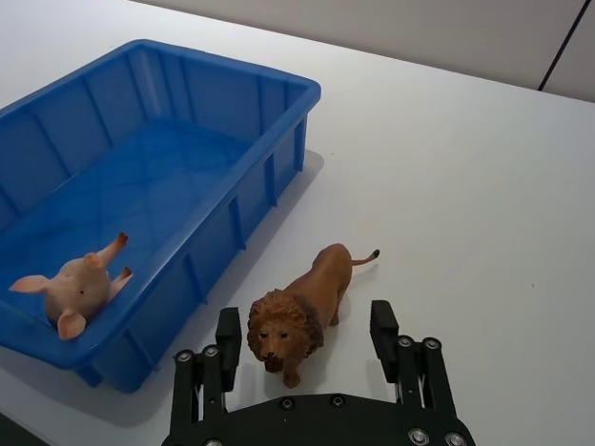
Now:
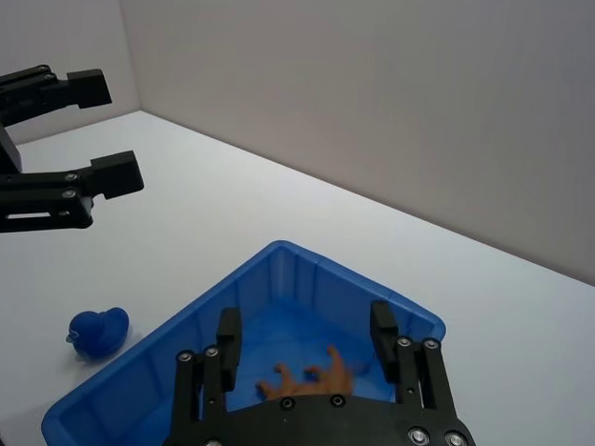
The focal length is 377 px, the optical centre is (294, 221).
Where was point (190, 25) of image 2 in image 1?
out of view
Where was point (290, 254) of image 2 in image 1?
[152, 53]
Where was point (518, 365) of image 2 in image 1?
[407, 142]
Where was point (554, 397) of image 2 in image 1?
[438, 160]
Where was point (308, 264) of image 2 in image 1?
[172, 58]
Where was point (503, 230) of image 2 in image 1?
[397, 33]
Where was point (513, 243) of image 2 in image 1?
[408, 47]
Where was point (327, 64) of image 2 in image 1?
out of view
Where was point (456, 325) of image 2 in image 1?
[348, 119]
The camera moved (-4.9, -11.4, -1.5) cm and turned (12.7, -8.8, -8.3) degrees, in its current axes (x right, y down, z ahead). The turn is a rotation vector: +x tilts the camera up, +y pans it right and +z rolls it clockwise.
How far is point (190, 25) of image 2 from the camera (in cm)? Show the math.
Same point in image 1: out of view, so can't triangulate
Depth: about 65.6 cm
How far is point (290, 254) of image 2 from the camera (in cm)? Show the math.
Same point in image 1: (152, 53)
Lens distortion: small
Without the rotation = (152, 53) rotated by (-12.7, 8.8, 8.3) degrees = (239, 137)
Disparity in y = 137 - 254 = -117 px
Pixels from centre = 137 - 221 = -84 px
Depth = (focal length * move down - pixels from centre * move ahead) / disparity = (377 * (-11.4) - (-84) * (-1.5)) / (-117) = (-4297.8 - 126) / (-117) = -4423.8 / (-117) = 37.8 cm
